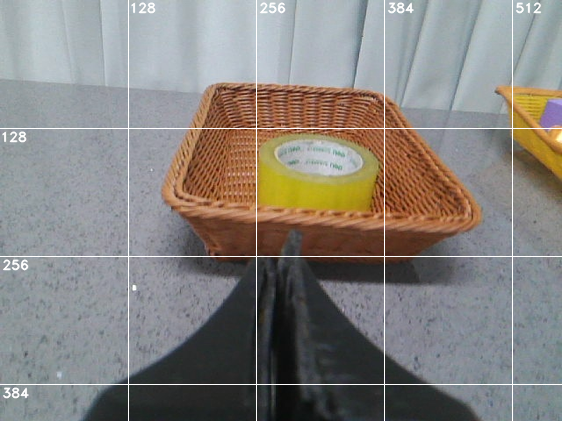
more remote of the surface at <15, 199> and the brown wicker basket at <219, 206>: The surface at <15, 199>
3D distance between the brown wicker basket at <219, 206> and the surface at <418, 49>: 58cm
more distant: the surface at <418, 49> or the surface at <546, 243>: The surface at <418, 49>
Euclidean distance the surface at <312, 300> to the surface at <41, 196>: 41cm
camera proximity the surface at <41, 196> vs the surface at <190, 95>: The surface at <41, 196>
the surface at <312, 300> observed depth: 9cm
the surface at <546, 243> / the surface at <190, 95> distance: 57cm
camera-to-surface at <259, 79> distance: 76cm
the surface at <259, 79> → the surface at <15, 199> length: 46cm
